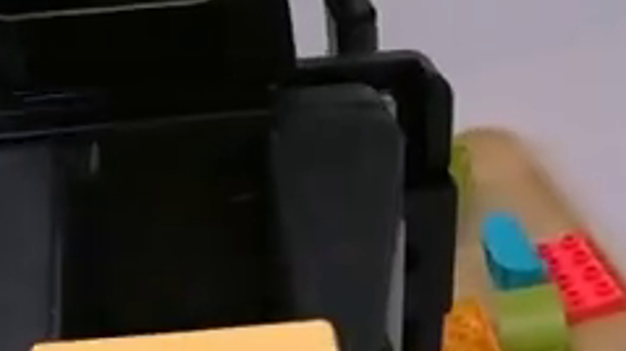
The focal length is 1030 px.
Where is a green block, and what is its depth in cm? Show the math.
Location: (535, 336)
Endpoints: (498, 334), (564, 321)
Size in pixels = √((564 - 498)² + (334 - 321)²) = 67 px
Real size ≈ 3.3 cm
Distance from the camera = focal length · real size / size in pixels = 1030 · 3.3 / 67 = 50.7 cm
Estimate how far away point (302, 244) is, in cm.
14.4
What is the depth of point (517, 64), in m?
0.838
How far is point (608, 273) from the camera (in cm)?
55.7
